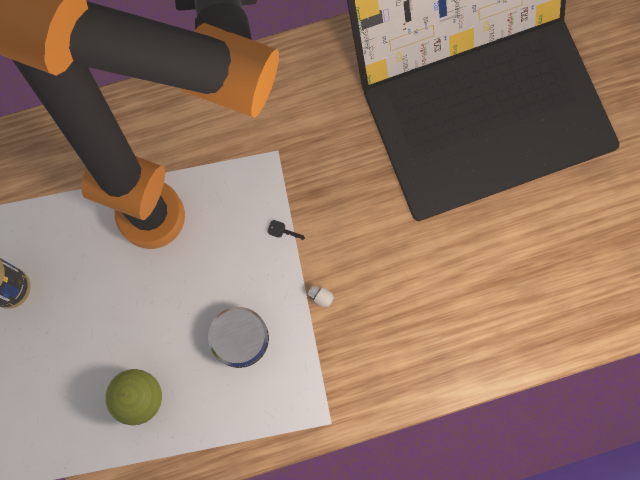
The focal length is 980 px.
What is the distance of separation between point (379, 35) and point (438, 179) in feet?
0.750

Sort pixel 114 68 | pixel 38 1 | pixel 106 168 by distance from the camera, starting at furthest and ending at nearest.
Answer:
pixel 106 168 > pixel 114 68 > pixel 38 1

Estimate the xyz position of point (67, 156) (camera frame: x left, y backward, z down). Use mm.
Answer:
(385, -1488, -127)

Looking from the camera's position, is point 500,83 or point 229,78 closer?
point 229,78

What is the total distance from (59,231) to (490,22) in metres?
0.715

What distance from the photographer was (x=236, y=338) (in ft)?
4.544

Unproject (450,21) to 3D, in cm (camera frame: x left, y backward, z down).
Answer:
(-19.1, -142.5, -31.9)

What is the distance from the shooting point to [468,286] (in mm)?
1428

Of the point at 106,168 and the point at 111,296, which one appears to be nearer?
the point at 106,168

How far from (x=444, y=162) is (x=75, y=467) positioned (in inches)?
27.33

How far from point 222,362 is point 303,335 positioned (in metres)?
0.124

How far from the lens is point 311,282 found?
56.51 inches

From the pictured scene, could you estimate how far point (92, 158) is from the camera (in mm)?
1109

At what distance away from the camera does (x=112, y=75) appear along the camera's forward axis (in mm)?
2181

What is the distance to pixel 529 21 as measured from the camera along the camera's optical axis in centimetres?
147.9

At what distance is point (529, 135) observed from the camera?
4.800ft

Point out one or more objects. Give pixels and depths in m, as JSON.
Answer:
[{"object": "plug", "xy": [321, 296], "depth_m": 1.405}, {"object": "key", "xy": [281, 230], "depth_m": 1.449}]

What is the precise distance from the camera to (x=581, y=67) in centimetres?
148.4
